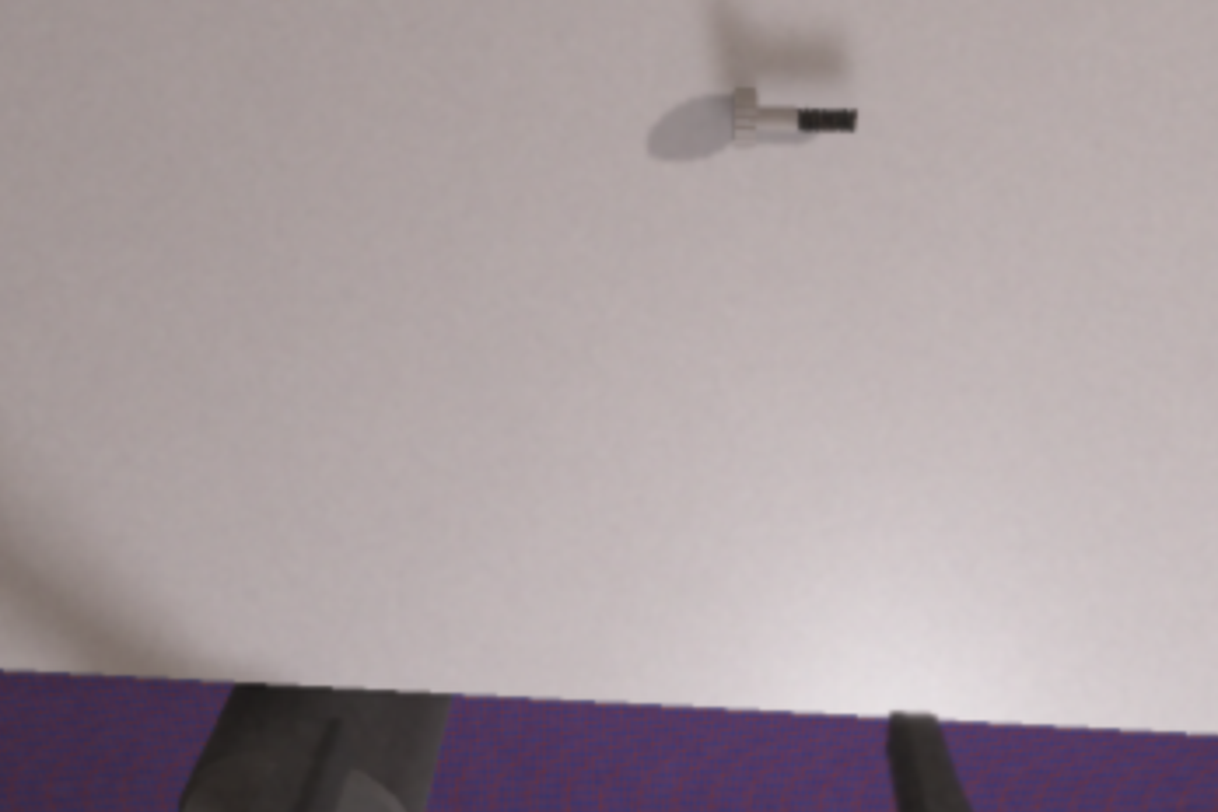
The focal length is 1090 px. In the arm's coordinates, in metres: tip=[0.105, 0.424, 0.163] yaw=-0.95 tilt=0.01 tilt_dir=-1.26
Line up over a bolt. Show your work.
Bolt: at (782, 120)
Going straight down, the gripper lands at: (662, 124)
Gap right in the image ≈ 0.030 m
Gap up in the image ≈ 0.003 m
Image right, in the arm's axes = (cos(yaw), sin(yaw)) = (cos(-0.95), sin(-0.95)) = (0.582, -0.813)
Image up, in the arm's axes = (-sin(yaw), cos(yaw)) = (0.813, 0.582)
Move = gap right * image right + gap up * image up = 0.030 * (0.582, -0.813) + 0.003 * (0.813, 0.582) = (0.020, -0.023) m
Target = tip + move = (0.105, 0.424) + (0.020, -0.023) = (0.125, 0.401) m
Length of the move = sqrt(0.020^2 + (-0.023)^2) = 0.030 m
Lined up already (within 0.02 m)? 0.030 >= 0.02, so no
